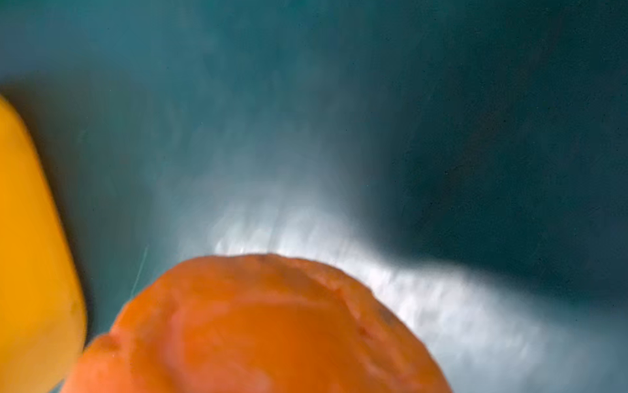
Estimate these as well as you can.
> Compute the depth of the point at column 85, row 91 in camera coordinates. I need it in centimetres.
About 17.7 centimetres from the camera.
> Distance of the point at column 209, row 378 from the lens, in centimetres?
The point at column 209, row 378 sits about 6.3 centimetres away.
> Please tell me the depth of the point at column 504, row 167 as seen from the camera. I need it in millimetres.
Looks like 130 millimetres.
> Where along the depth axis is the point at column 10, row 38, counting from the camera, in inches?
It's about 7.3 inches away.
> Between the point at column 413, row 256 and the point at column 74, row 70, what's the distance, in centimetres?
15.3 centimetres or so.
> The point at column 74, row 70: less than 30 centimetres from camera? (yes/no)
yes
